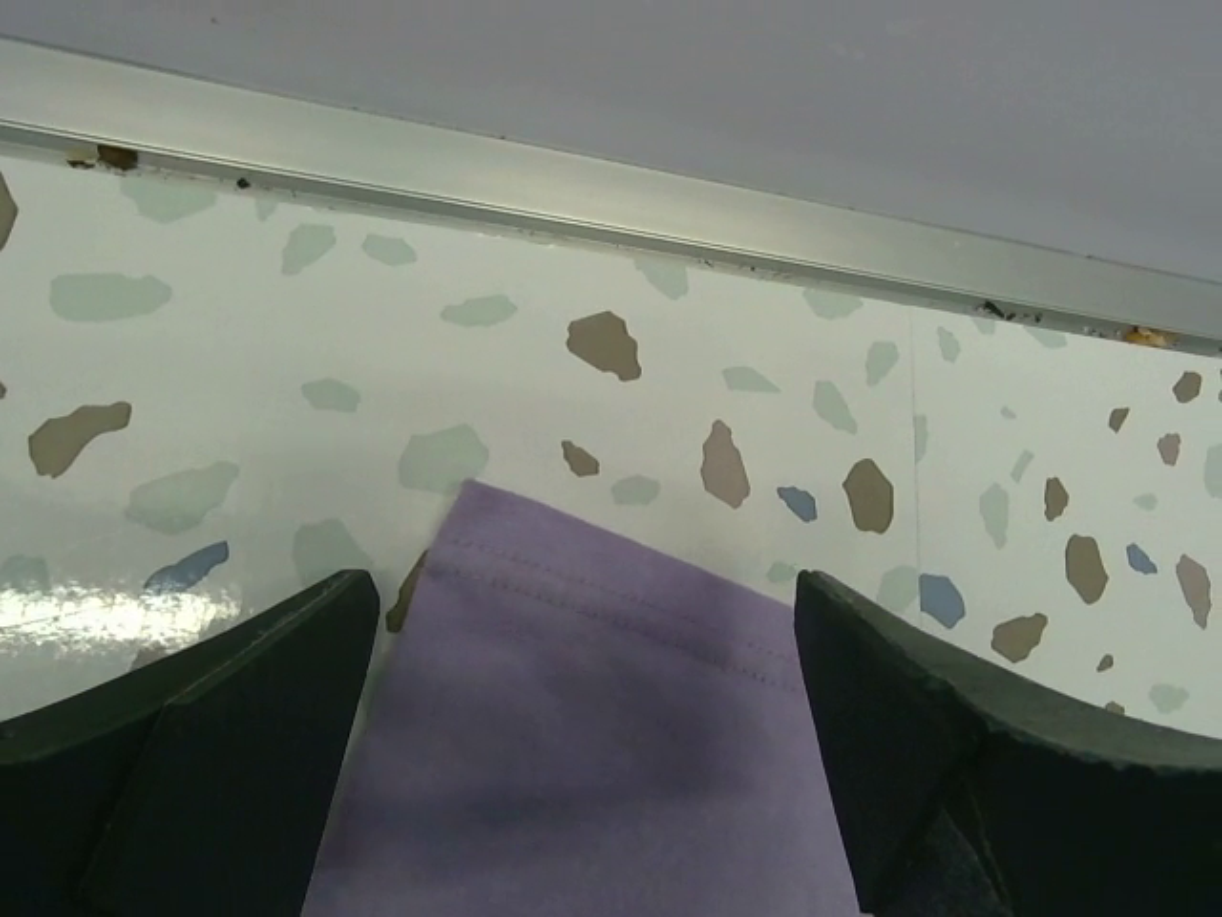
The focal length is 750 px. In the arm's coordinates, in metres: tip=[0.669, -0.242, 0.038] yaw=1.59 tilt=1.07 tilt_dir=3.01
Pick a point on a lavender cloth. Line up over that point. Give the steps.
Lavender cloth: at (587, 746)
Going straight down, the gripper lands at: (565, 591)
Gap right in the picture: about 0.005 m
Gap up in the picture: about -0.033 m
Picture right, in the arm's axes = (cos(yaw), sin(yaw)) = (cos(1.59), sin(1.59)) = (-0.019, 1.000)
Picture up, in the arm's axes = (-sin(yaw), cos(yaw)) = (-1.000, -0.019)
Move = gap right * picture right + gap up * picture up = 0.005 * (-0.019, 1.000) + (-0.033) * (-1.000, -0.019) = (0.033, 0.006) m
Goal = tip + move = (0.669, -0.242) + (0.033, 0.006) = (0.702, -0.236) m
Length of the move = sqrt(0.033^2 + 0.006^2) = 0.034 m
Lined up before moving (within 0.02 m)? 0.034 >= 0.02, so no
